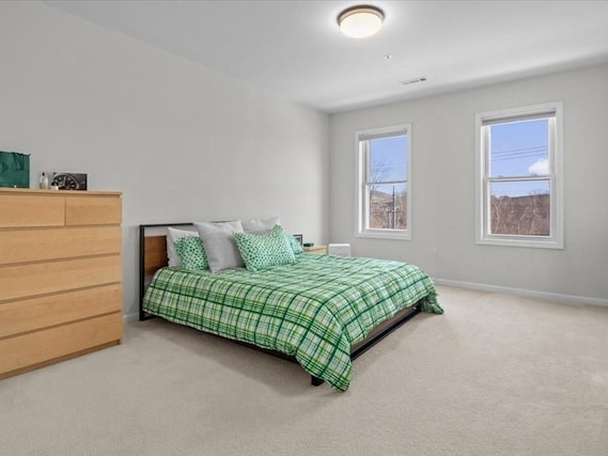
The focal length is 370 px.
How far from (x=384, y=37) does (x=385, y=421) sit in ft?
10.6

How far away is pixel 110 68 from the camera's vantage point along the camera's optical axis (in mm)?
3323

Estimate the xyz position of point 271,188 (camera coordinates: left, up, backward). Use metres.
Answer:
(0.45, 0.55, -5.10)

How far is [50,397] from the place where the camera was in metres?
2.10

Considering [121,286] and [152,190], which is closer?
[121,286]

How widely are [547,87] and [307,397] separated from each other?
14.8ft

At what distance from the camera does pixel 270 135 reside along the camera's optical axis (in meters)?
5.07

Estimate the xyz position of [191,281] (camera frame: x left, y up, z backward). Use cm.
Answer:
(95, -45, -312)

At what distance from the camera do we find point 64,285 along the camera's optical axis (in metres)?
2.56

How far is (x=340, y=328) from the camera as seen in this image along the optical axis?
2.29m

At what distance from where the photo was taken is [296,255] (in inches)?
168

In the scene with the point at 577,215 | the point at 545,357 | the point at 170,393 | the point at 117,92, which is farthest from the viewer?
the point at 577,215

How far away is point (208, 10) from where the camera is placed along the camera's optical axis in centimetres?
297

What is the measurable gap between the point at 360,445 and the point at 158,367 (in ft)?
4.90

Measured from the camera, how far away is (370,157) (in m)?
5.97

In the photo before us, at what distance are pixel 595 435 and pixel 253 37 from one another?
373cm

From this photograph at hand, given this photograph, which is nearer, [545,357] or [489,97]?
[545,357]

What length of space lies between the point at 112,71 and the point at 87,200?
1.40 meters

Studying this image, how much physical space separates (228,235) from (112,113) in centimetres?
153

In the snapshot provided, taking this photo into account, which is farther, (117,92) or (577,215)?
(577,215)

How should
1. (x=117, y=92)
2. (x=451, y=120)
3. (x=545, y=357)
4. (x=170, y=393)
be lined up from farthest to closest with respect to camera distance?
(x=451, y=120)
(x=117, y=92)
(x=545, y=357)
(x=170, y=393)

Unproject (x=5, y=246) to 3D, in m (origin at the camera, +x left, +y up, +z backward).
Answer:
(1.86, -0.11, -2.28)

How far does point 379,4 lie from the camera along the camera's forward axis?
2.92 metres
